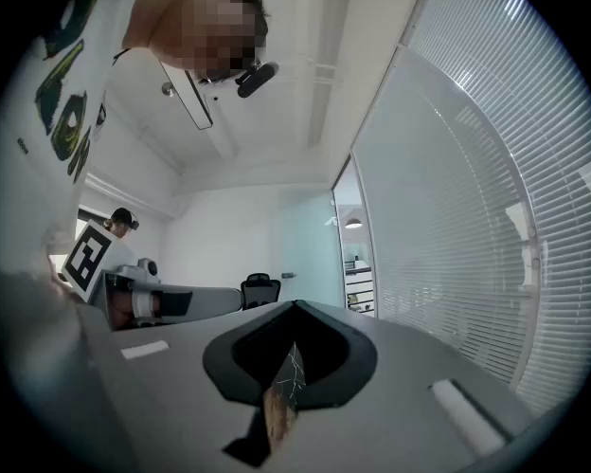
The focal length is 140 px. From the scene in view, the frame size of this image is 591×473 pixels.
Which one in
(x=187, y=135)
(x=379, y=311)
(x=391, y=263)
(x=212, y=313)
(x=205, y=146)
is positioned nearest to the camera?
(x=212, y=313)

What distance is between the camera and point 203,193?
2319 mm

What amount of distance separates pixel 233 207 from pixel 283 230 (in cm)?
94.8

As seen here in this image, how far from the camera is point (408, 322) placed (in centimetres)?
72.1

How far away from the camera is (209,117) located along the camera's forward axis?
48.37 inches

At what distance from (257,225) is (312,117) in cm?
202.8

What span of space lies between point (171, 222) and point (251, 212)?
161.9cm

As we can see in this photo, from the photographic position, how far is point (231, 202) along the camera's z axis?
7.462 feet

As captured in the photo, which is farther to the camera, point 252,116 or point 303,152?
point 303,152

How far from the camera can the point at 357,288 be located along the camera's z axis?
236.8cm

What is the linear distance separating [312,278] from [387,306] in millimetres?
1183

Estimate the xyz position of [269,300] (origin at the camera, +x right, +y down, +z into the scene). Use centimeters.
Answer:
(-32.6, 80.6, 169.6)

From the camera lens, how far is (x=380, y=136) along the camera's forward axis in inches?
34.84

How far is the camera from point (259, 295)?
67.80 inches

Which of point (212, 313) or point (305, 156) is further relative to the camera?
point (305, 156)

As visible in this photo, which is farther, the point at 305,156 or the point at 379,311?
the point at 305,156

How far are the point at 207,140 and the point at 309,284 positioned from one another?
3.08m

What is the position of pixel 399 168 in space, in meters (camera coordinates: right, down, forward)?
(0.696, -0.455, 0.772)

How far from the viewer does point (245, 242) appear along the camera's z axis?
2.14 meters

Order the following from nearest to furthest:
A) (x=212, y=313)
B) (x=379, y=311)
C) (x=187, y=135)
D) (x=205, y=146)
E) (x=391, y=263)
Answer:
(x=212, y=313), (x=391, y=263), (x=379, y=311), (x=187, y=135), (x=205, y=146)

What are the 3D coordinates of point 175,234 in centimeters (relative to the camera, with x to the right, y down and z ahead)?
(-217.2, -1.8, 216.9)

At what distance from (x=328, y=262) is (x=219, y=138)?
2689mm

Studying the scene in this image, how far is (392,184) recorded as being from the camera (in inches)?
34.05
